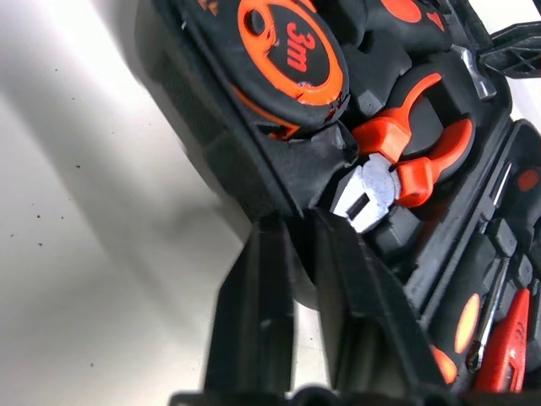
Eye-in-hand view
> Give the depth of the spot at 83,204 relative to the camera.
approx. 3.6 inches
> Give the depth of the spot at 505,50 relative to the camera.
approx. 8.1 inches
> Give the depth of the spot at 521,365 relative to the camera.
approx. 5.6 inches
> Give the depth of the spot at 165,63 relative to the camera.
approx. 3.9 inches
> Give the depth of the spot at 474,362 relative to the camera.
approx. 5.3 inches
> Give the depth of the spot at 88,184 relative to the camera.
approx. 3.7 inches
